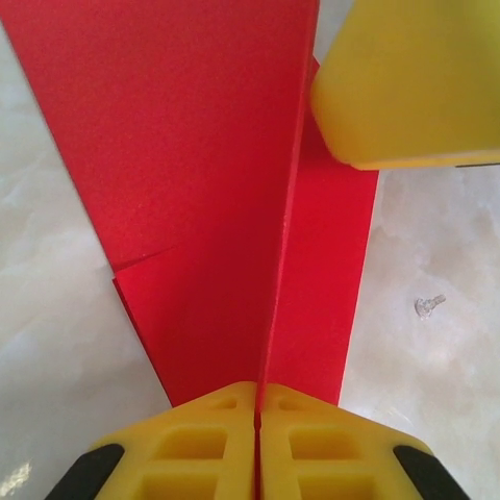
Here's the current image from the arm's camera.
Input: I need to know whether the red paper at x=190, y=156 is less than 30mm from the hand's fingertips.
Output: nope
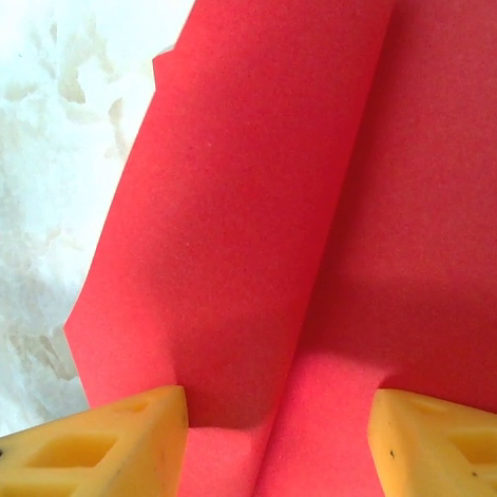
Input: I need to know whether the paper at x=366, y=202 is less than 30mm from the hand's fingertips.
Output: nope
